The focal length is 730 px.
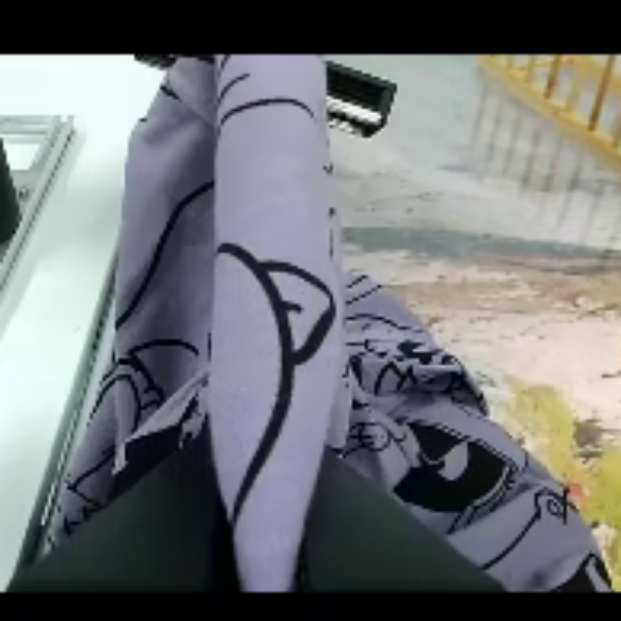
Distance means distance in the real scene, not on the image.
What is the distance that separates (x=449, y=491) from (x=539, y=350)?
192 mm

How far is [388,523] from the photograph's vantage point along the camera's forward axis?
0.385 ft

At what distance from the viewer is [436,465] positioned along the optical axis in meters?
0.402

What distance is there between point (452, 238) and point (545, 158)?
18.7 centimetres

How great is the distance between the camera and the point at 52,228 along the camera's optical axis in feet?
2.115

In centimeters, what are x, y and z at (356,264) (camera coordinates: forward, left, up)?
(62.1, -3.8, 3.8)

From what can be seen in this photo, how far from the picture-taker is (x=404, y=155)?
77.2 cm

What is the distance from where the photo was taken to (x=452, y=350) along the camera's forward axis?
543mm

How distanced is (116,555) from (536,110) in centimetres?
85.1

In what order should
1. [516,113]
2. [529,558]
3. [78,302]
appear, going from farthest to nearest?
1. [516,113]
2. [78,302]
3. [529,558]

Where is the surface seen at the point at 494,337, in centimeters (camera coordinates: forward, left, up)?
(55.8, -13.6, -2.1)

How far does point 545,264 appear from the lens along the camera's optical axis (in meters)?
0.639

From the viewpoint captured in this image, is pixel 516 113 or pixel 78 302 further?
pixel 516 113

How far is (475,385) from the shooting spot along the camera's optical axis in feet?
1.481

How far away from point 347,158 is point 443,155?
0.098 m

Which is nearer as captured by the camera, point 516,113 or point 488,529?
point 488,529

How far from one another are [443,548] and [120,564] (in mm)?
50

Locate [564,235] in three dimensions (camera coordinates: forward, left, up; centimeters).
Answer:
(67.4, -22.3, 6.5)

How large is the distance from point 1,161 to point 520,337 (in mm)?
428

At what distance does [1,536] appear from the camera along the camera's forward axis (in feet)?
1.319

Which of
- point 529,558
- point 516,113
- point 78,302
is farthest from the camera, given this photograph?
point 516,113

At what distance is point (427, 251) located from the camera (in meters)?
0.641
